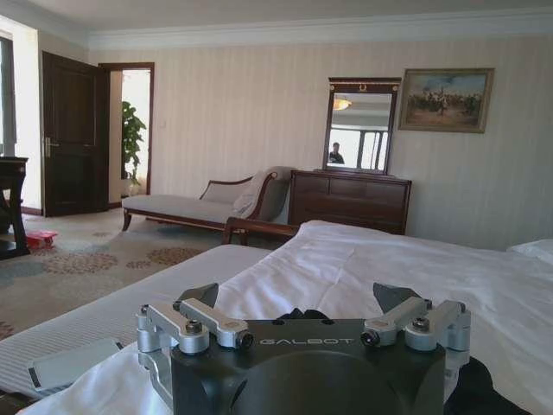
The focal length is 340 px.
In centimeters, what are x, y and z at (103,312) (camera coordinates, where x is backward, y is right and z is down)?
(-104.9, -54.1, 31.3)

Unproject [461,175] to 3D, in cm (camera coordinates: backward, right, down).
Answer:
(-338.4, 183.6, -35.7)

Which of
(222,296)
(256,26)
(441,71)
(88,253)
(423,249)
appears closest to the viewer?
(222,296)

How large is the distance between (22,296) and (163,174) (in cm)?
263.3

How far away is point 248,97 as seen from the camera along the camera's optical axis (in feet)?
13.152

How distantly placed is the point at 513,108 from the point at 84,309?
3.758 m

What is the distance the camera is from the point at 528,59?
310.4 cm

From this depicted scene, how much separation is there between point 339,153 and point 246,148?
1113mm

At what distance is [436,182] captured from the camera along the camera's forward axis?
346.3cm

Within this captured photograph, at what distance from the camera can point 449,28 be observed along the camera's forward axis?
3272 millimetres

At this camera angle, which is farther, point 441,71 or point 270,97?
point 270,97

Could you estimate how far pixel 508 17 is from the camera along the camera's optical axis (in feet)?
10.219

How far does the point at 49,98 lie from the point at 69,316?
407.2 cm

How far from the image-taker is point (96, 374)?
50.6 cm

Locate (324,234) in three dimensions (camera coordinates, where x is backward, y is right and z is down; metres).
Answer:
(-1.604, 0.219, 0.108)

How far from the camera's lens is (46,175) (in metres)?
4.138

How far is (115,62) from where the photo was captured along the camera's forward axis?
4542mm

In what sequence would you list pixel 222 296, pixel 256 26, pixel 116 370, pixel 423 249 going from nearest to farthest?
1. pixel 116 370
2. pixel 222 296
3. pixel 423 249
4. pixel 256 26

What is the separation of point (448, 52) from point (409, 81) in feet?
1.431

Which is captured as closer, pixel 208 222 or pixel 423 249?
pixel 423 249

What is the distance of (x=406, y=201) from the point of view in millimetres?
3135

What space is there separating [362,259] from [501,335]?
50.4 centimetres
